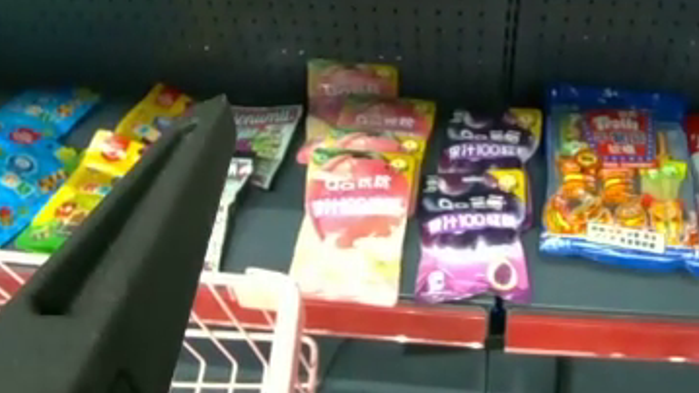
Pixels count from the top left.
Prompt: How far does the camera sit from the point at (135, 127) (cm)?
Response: It's 81.6 centimetres away.

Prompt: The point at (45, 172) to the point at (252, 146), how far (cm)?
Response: About 24.9 centimetres, straight-line.

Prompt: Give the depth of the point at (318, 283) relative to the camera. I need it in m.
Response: 0.637 metres or so.

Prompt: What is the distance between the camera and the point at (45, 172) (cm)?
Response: The depth is 80.9 centimetres.

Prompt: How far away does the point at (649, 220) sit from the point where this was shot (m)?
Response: Maybe 0.600 metres.

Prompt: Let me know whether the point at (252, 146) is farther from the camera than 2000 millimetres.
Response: no

